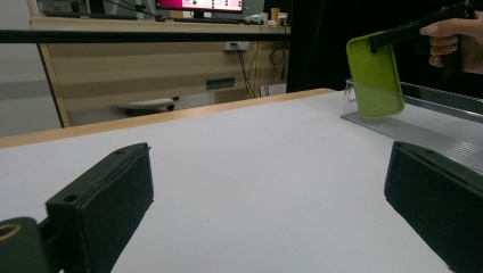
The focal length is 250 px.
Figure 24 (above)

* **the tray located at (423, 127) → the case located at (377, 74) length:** 136 mm.
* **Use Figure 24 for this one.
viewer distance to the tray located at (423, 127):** 373 mm.
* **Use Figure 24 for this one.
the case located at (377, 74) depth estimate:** 458 mm.
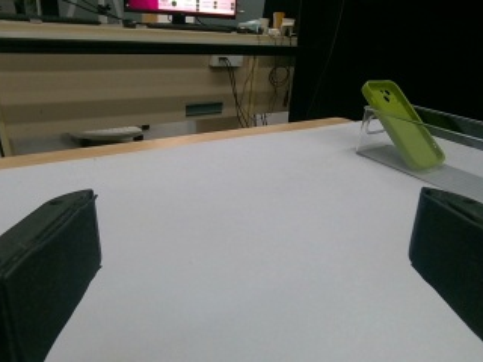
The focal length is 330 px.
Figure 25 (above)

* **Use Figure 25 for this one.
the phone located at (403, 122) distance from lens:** 446 mm.
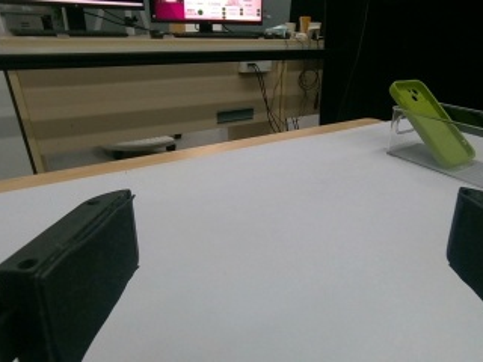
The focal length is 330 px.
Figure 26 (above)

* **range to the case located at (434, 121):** 420 mm.
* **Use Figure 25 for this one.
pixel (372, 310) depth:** 227 mm.
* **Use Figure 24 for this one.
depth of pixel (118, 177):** 70 mm.
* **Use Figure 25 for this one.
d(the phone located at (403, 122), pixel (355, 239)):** 222 mm.
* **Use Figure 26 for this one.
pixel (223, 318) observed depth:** 211 mm.
